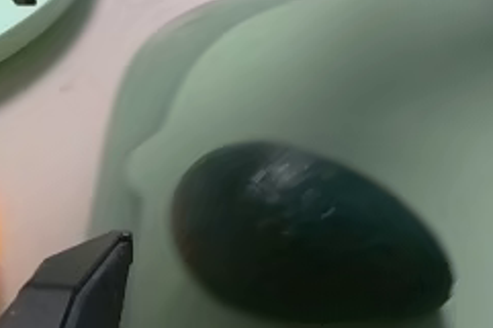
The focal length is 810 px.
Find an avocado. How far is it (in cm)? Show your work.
Pixel: (281, 230)
Endpoints: (172, 210), (449, 265)
Size in pixels = √((449 − 172)² + (265 − 210)²) = 282 px
True size ≈ 8.9 cm
Depth = focal length × true size / size in pixels = 810 × 8.9 / 282 = 25.6 cm
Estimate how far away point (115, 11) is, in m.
0.413
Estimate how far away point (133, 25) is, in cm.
40.3
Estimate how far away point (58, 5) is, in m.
0.399
